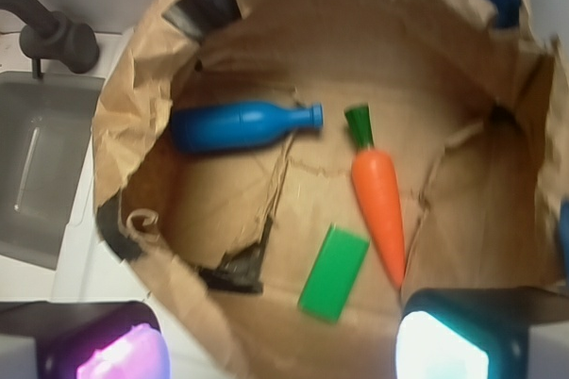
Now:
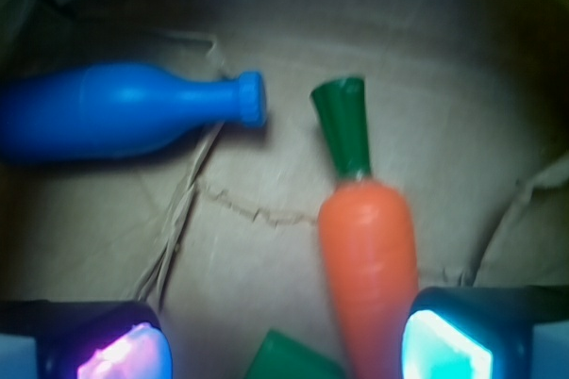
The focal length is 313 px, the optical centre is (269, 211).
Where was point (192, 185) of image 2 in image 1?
[285, 158]
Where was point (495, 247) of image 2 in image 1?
[434, 176]
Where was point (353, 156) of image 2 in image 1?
[365, 139]
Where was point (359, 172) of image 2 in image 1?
[369, 146]
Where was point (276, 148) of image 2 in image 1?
[325, 139]
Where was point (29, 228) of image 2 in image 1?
[191, 189]
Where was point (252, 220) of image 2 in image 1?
[316, 174]
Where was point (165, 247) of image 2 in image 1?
[276, 189]
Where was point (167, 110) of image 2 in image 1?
[278, 122]
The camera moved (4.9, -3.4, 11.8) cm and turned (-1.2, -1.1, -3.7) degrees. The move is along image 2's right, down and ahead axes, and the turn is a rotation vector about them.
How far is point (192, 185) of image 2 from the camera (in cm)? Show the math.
In image 1: (285, 158)
Lens distortion: small
Without the rotation = (285, 158) rotated by (1.2, 1.1, 3.7) degrees = (295, 153)
Disparity in x = 295 - 192 = 103 px
Pixels from centre = 295 - 269 = 26 px
Depth = (focal length * move right - pixels from centre * move ahead) / disparity = (313 * 4.9 - 26 * 11.8) / 103 = (1533.7 - 306.8) / 103 = 1226.9 / 103 = 11.9 cm
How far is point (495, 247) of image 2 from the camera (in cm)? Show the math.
In image 1: (434, 176)
Lens distortion: too large to triangulate
Estimated depth ~ 10.1 cm
